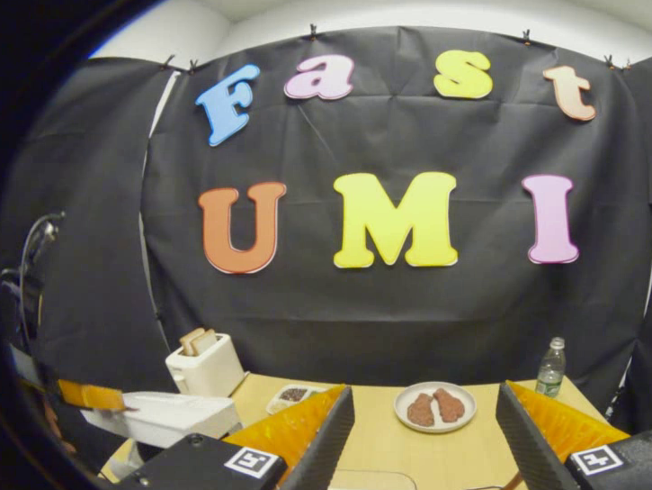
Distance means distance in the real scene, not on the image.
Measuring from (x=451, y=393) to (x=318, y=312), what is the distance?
0.464 m

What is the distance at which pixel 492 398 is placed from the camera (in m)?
0.543

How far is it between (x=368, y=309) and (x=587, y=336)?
747 mm

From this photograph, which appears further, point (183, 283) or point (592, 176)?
point (183, 283)

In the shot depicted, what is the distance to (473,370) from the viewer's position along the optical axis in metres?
0.722

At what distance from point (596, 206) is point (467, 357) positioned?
2.324 ft

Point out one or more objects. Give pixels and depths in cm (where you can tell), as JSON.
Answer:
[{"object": "plate", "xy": [434, 407], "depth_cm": 56.2}, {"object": "wooden tabletop", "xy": [419, 460], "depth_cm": 39.7}, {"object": "water bottle", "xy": [551, 367]}]

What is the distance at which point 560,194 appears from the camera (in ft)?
2.140

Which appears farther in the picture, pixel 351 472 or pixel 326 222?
pixel 326 222

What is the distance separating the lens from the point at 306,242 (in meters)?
0.873

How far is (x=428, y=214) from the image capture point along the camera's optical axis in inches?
31.10

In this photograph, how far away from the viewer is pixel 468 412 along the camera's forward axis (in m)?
0.502

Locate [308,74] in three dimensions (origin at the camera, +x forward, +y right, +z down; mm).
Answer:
(882, -125, -694)

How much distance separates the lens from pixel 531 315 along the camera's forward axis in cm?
67.6

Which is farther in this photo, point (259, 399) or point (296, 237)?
point (296, 237)

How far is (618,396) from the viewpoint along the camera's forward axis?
0.520 m

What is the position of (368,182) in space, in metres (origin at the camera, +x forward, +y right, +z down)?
(0.838, 0.116, -0.211)

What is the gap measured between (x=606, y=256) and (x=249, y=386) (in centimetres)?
123.8
